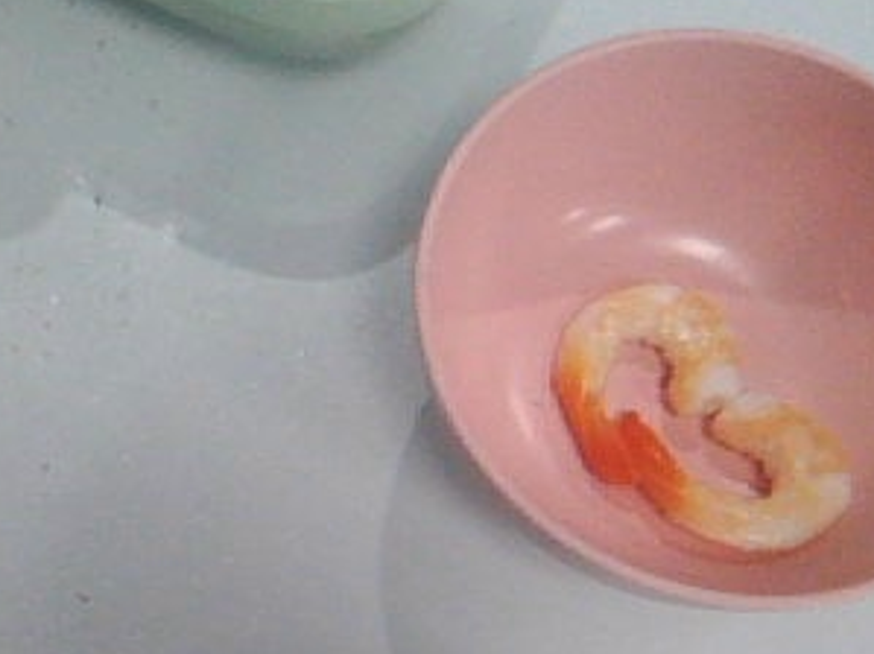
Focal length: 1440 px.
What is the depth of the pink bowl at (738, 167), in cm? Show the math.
Real size ≈ 12.4 cm
Edges: (588, 556), (872, 82)
Size in the image = √((872 − 588)² + (556 − 82)²) = 553 px
Depth = focal length × real size ÷ size in the image = 1440 × 12.4 ÷ 553 = 32.3 cm
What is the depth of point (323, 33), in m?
0.343
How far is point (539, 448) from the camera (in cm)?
34.9
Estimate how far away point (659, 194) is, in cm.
35.5
